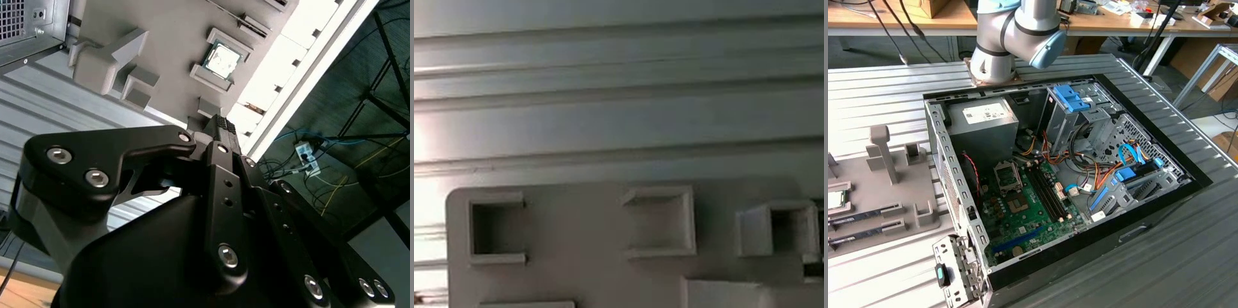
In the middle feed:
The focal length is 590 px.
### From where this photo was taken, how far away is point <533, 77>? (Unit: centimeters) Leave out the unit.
38.1

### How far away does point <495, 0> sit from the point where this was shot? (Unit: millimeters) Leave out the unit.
385

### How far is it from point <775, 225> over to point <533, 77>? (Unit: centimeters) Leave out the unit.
17.5

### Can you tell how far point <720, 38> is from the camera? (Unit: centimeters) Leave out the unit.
40.4

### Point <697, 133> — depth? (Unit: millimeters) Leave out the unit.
390

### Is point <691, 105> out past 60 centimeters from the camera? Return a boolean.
false

